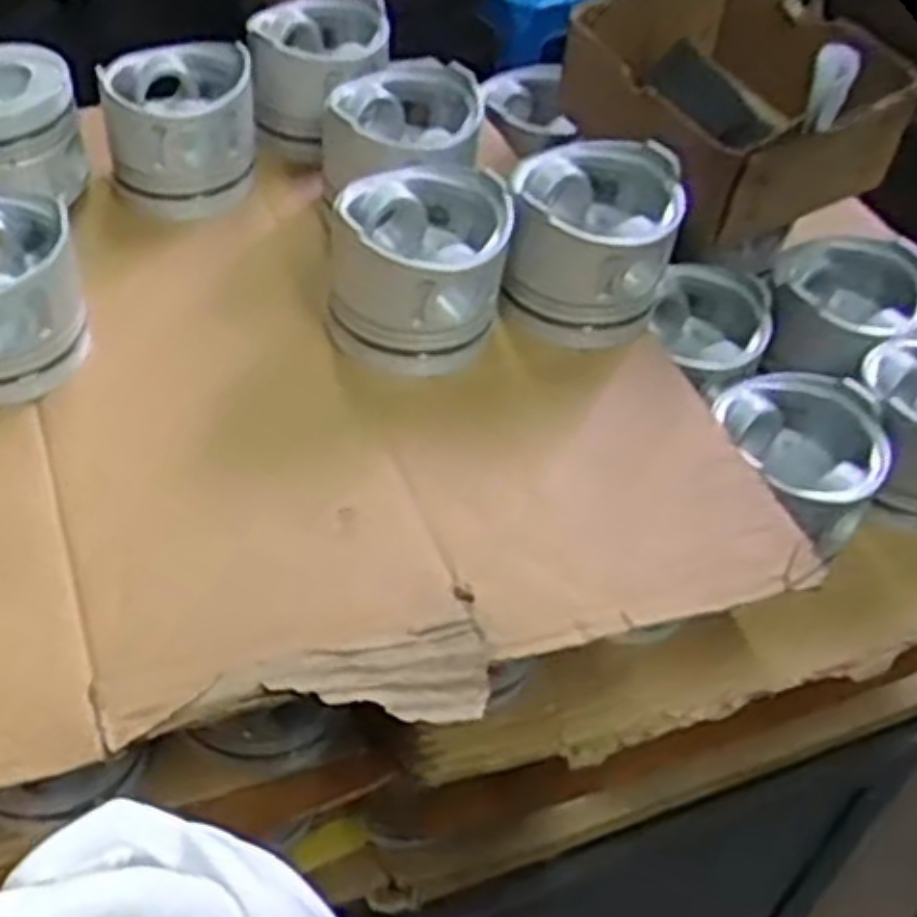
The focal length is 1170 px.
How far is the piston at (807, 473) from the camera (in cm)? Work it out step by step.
Edge pixels: (726, 388), (845, 545)
Real size ≈ 12.2 cm
Apparent size = √((845 - 726)² + (545 - 388)²) = 197 px
Depth = focal length × real size / apparent size = 1170 × 12.2 / 197 = 72.5 cm
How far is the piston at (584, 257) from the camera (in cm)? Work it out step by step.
Edge pixels: (592, 139), (592, 349)
Real size ≈ 13.1 cm
Apparent size = 349 - 139 = 210 px
Depth = focal length × real size / apparent size = 1170 × 13.1 / 210 = 73.0 cm
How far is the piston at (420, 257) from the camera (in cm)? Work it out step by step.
Edge pixels: (424, 164), (424, 377)
Real size ≈ 13.1 cm
Apparent size = 377 - 164 = 213 px
Depth = focal length × real size / apparent size = 1170 × 13.1 / 213 = 72.0 cm
